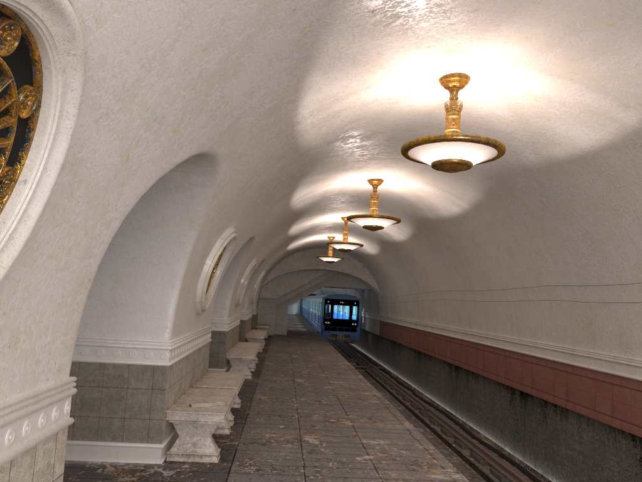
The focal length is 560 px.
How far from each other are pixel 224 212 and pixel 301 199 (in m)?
4.40

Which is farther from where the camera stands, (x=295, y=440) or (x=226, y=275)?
(x=226, y=275)

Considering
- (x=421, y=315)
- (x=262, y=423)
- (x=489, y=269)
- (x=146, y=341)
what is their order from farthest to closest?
(x=421, y=315), (x=489, y=269), (x=262, y=423), (x=146, y=341)

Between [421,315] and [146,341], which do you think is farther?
[421,315]

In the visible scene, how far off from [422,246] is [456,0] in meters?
10.8

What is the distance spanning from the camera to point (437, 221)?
1195 cm

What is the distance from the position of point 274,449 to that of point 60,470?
3.68 m

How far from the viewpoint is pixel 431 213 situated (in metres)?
11.7

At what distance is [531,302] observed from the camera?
9.77 meters

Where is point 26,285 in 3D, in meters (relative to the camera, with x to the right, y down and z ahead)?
(-1.25, 0.19, 2.36)

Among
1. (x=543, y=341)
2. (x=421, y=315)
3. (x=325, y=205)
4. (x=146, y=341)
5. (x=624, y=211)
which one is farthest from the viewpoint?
(x=421, y=315)

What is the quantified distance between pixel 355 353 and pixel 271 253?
12783mm

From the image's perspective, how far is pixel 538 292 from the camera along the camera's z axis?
30.8 ft

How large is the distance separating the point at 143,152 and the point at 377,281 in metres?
21.4

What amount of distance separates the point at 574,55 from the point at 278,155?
3158 mm

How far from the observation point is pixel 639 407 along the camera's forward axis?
6830 millimetres

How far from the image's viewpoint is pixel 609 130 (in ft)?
18.2

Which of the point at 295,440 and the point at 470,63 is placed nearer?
the point at 470,63

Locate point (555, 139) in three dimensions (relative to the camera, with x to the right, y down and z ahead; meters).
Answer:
(2.65, -1.15, 6.27)

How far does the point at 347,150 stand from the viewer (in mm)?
7910

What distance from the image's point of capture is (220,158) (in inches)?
185

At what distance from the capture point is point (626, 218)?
21.1 ft

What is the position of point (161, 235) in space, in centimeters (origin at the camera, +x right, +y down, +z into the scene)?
(-161, -5, 561)
